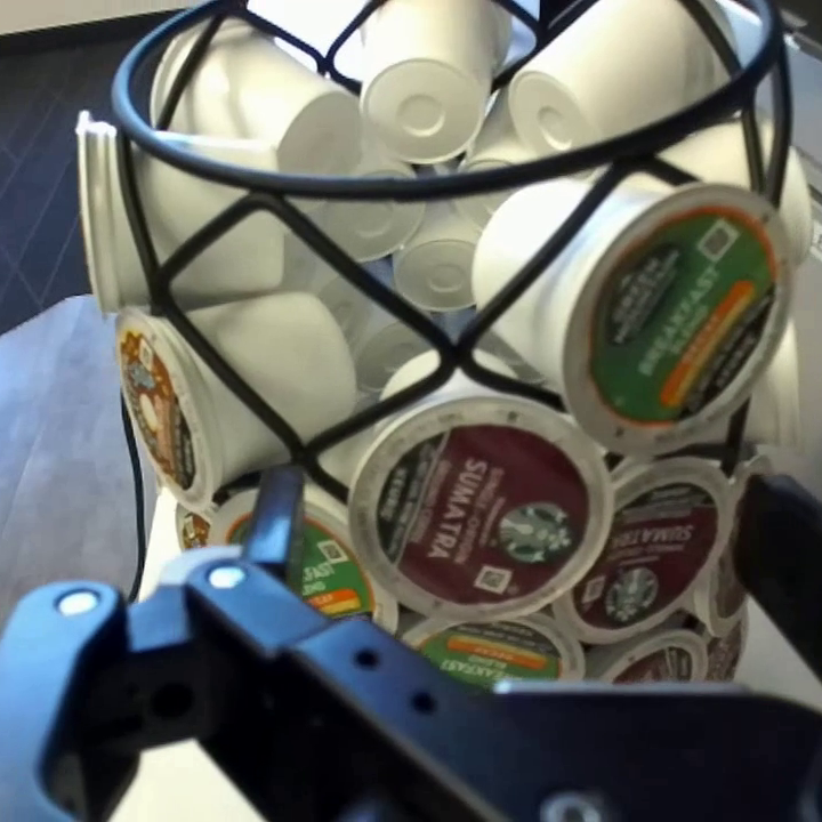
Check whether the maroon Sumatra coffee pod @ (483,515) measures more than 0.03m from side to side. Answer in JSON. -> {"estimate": true}
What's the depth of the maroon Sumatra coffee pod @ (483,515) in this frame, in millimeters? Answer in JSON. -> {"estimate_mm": 162}
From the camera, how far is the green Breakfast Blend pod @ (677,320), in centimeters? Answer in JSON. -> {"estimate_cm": 14.9}
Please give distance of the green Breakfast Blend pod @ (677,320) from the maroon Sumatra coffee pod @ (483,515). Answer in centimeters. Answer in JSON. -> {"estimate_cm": 5.1}
